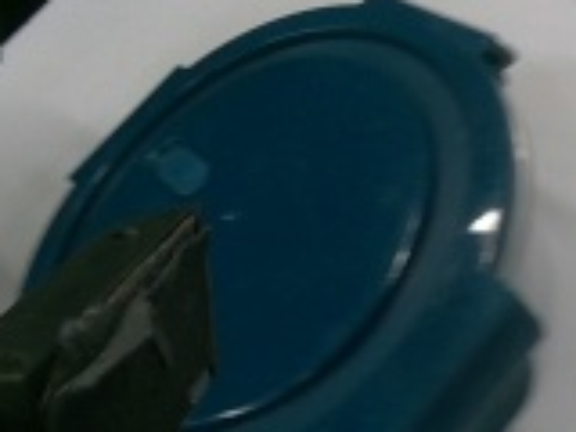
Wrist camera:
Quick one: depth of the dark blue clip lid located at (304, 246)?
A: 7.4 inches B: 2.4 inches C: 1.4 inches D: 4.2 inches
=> A
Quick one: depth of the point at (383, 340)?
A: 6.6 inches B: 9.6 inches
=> A
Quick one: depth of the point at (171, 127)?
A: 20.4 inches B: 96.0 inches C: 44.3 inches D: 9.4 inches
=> D
